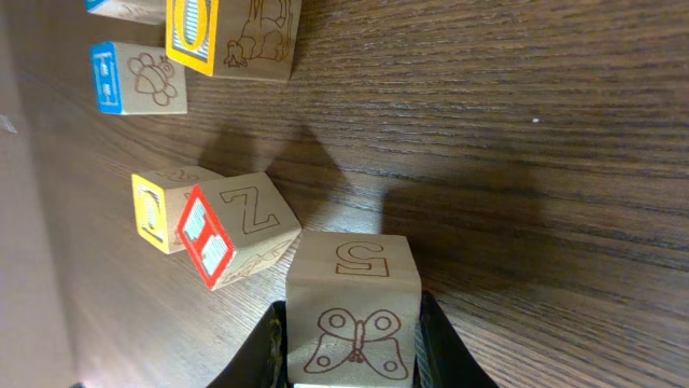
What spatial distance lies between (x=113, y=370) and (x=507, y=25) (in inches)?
19.09

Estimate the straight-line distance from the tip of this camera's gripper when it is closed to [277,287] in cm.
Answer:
6.5

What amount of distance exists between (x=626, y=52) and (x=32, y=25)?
1.552 feet

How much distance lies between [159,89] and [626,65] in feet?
0.560

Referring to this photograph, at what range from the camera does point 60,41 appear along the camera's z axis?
0.292 m

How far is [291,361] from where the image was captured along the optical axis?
6.7cm

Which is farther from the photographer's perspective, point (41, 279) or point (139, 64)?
point (41, 279)

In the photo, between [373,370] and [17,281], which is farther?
[17,281]

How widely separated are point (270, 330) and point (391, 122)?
0.210 feet

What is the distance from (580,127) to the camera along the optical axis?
73 millimetres

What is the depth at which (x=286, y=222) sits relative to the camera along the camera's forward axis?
131 millimetres

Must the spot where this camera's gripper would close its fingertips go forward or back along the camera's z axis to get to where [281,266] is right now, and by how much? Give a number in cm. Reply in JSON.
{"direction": "forward", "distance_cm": 5.3}

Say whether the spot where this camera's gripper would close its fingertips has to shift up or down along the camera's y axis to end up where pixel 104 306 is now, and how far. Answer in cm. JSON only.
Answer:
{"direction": "down", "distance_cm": 8.1}

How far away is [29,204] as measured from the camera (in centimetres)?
46.2

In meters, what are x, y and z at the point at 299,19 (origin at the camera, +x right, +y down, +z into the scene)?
(-0.015, -0.058, 0.116)

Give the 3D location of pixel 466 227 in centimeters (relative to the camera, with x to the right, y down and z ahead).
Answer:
(3.2, 0.9, 9.3)

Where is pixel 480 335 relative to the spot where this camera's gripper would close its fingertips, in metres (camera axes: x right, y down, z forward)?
(0.038, 0.005, 0.000)

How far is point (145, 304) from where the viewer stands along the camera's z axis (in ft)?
0.892

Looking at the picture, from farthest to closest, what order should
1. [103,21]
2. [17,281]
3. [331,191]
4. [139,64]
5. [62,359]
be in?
[62,359] > [17,281] > [103,21] > [139,64] > [331,191]

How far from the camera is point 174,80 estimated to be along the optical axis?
16.5cm

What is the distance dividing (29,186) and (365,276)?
57.0 cm

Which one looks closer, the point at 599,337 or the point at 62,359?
the point at 599,337

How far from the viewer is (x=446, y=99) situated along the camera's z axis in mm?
90

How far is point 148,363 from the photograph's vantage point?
297 mm

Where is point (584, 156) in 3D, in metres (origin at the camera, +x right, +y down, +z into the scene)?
(0.050, -0.008, 0.073)

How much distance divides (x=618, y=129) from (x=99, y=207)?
1.178ft

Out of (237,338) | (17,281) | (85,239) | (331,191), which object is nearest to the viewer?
(331,191)
